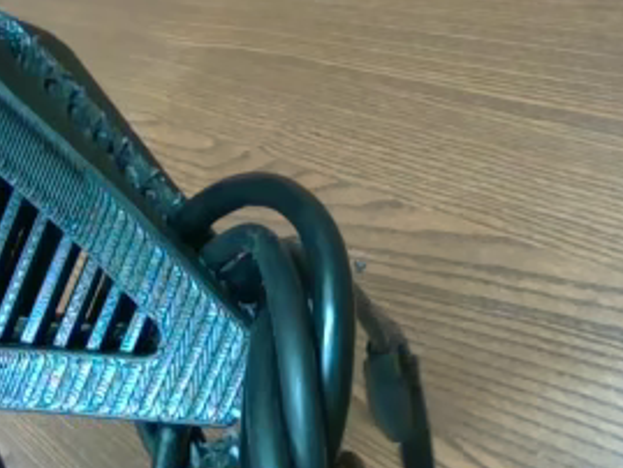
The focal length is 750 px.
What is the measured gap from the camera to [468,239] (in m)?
0.463

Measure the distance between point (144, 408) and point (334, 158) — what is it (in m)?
0.442

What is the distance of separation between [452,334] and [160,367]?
35.0cm

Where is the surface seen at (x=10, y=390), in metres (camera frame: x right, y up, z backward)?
(-0.044, -0.023, -0.109)

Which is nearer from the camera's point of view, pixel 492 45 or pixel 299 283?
pixel 299 283

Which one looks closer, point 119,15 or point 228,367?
point 228,367

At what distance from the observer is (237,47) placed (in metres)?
0.654

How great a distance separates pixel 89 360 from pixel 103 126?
41mm

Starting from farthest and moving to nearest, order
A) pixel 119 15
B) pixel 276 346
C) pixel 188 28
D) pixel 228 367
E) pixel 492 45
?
pixel 119 15 > pixel 188 28 > pixel 492 45 > pixel 228 367 > pixel 276 346

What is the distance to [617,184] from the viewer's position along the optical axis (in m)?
0.435

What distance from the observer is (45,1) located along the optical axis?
2.805 ft

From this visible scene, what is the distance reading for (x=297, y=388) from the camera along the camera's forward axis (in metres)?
0.083

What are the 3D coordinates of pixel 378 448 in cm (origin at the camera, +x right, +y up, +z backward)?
(3.8, -12.2, -43.1)

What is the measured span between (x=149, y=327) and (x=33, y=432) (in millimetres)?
502

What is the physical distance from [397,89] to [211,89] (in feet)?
0.587

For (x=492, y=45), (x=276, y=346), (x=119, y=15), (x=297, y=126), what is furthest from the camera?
(x=119, y=15)

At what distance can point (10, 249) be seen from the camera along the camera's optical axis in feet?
0.361

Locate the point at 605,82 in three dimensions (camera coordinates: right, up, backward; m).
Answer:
(0.184, 0.095, -0.468)

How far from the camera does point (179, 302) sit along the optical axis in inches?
4.24

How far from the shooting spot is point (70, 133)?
0.354 ft

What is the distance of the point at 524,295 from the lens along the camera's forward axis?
430mm

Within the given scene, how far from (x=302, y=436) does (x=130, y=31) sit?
72.4 cm
